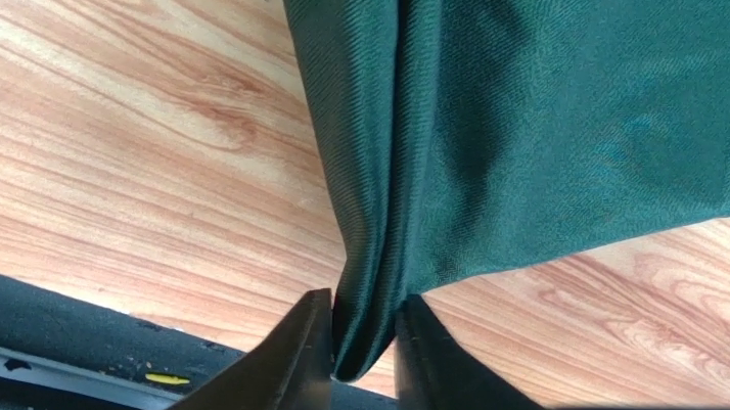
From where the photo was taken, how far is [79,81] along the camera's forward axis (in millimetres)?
131

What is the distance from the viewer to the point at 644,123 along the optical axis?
16.5cm

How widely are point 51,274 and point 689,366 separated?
206mm

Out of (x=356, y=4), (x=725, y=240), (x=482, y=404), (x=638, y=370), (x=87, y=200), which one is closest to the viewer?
(x=482, y=404)

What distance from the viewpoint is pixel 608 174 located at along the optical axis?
0.17 meters

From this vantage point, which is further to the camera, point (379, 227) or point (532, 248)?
point (532, 248)

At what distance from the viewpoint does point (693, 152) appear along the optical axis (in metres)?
0.17

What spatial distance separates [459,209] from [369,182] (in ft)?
0.13

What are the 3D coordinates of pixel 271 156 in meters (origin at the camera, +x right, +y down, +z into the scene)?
(-0.021, -0.011, 0.149)

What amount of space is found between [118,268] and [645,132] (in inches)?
5.27

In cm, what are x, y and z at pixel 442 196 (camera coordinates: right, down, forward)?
(1.9, -0.2, 16.1)

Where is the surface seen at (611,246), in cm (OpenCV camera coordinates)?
(7.1, 1.2, 18.8)

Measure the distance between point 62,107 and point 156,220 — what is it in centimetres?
3.2

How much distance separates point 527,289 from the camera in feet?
0.62

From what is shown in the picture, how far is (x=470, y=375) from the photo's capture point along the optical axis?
0.310 ft

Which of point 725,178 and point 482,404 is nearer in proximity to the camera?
point 482,404

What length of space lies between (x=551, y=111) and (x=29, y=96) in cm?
11.2

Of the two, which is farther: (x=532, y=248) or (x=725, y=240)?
(x=725, y=240)

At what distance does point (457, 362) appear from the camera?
100mm

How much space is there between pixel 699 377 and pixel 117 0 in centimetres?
22.3

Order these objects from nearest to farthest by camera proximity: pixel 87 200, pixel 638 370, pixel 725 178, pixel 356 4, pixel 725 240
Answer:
1. pixel 356 4
2. pixel 87 200
3. pixel 725 178
4. pixel 725 240
5. pixel 638 370

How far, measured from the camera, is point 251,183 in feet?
0.50

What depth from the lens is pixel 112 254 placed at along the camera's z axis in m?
0.15
